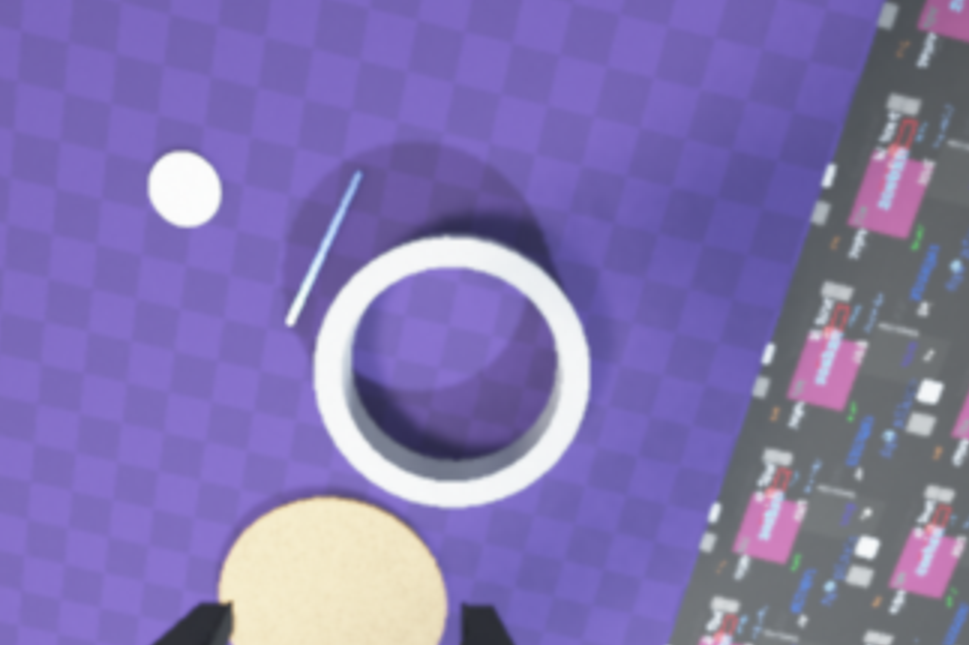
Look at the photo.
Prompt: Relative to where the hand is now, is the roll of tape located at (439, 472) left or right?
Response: right

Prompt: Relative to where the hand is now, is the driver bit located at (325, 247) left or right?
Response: left

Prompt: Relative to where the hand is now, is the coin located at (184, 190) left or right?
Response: left

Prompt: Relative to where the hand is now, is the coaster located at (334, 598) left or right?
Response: left

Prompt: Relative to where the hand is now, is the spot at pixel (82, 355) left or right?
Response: left

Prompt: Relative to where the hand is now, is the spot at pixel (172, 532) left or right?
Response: left

